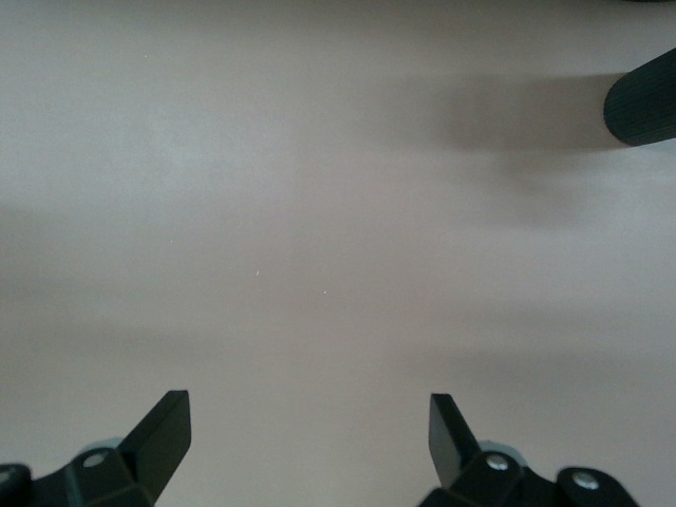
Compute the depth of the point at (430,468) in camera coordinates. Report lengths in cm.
It's roughly 59.6 cm from the lens.
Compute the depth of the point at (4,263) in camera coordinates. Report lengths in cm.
It's roughly 59.2 cm from the lens.
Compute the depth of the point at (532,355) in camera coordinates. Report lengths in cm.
It's roughly 56.9 cm from the lens.
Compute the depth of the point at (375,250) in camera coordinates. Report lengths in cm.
It's roughly 56.4 cm from the lens.
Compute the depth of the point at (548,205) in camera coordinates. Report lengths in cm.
It's roughly 54.6 cm from the lens.
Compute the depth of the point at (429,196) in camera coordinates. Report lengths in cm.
It's roughly 55.2 cm from the lens.
